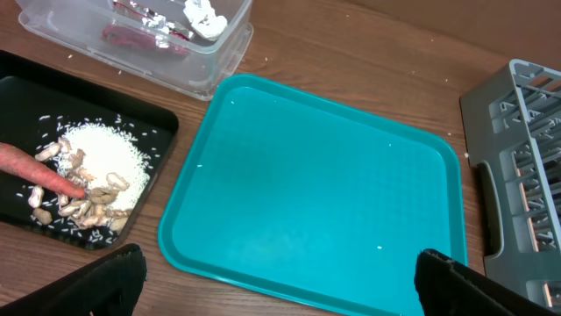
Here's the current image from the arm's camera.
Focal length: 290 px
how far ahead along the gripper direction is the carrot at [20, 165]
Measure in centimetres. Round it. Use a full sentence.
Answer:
Ignoring sideways offset, the carrot at [20, 165] is ahead of the fingertips along the gripper's axis by 21 centimetres.
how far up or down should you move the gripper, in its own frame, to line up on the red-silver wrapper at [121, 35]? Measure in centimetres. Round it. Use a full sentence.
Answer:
The TCP, moving up or down in the gripper's frame to center on the red-silver wrapper at [121, 35], needs to go 5 centimetres up.
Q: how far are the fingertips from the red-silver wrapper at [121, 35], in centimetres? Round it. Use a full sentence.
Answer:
From the end effector fingertips to the red-silver wrapper at [121, 35] it is 39 centimetres.
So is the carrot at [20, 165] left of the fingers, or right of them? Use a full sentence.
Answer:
Relative to my fingers, the carrot at [20, 165] is on my left.
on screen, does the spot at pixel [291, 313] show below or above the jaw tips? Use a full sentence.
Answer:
In the frame, the spot at pixel [291, 313] is below the jaw tips.
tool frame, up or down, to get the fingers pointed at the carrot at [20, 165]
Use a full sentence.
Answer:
In gripper coordinates, the vertical direction toward the carrot at [20, 165] is down.
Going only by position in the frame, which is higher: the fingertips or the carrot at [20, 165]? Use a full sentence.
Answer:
In the frame, the carrot at [20, 165] appears higher than the fingertips.
